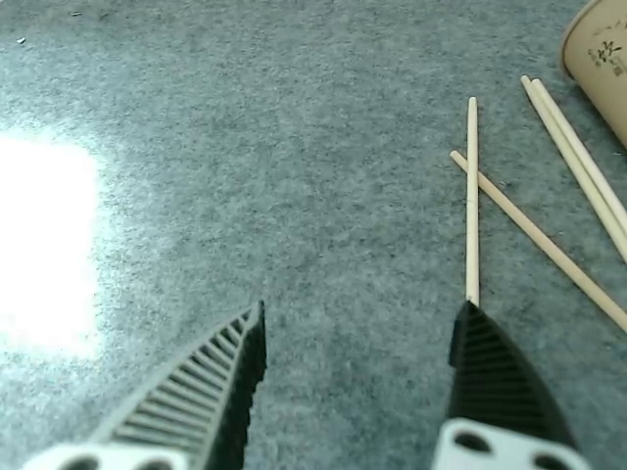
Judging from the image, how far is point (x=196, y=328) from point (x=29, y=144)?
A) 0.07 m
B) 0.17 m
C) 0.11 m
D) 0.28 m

B) 0.17 m

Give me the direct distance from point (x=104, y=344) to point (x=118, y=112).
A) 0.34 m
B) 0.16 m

B) 0.16 m

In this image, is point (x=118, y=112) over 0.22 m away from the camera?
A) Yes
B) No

A) Yes

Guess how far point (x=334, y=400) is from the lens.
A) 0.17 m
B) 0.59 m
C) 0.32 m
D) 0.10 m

A) 0.17 m

